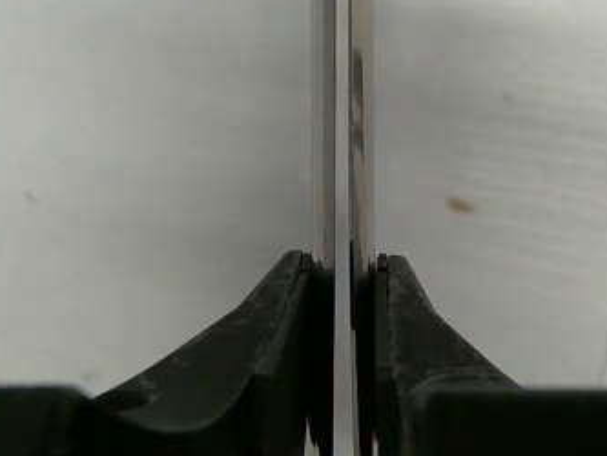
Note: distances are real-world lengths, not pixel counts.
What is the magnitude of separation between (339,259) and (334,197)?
17mm

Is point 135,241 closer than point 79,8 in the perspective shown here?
No

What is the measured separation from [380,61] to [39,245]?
107mm

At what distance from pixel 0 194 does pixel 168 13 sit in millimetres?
70

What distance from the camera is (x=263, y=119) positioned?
0.588 feet

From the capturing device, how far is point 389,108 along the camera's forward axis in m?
0.173

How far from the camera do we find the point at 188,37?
6.88 inches

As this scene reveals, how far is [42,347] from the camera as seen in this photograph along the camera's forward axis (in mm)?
217

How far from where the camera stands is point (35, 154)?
193 mm

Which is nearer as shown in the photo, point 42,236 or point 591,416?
point 591,416

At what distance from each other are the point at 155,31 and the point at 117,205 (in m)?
0.048

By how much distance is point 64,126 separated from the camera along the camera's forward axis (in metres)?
0.189

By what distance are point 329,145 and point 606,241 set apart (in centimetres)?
7.4

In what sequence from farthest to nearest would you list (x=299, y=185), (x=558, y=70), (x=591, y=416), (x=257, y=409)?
(x=299, y=185) → (x=558, y=70) → (x=257, y=409) → (x=591, y=416)

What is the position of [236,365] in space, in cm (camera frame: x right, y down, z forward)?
(-0.8, 1.7, 9.0)

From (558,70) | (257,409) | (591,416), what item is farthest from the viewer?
(558,70)

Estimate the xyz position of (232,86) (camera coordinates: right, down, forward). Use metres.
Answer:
(-0.017, -0.035, 0.178)

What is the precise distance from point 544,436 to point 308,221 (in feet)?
0.512

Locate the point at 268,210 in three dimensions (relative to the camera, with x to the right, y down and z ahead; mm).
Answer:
(-9, -5, 189)

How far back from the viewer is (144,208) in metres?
0.194

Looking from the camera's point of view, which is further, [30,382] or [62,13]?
[30,382]

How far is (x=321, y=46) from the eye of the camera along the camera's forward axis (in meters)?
0.170

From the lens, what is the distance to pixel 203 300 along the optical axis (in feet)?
0.663
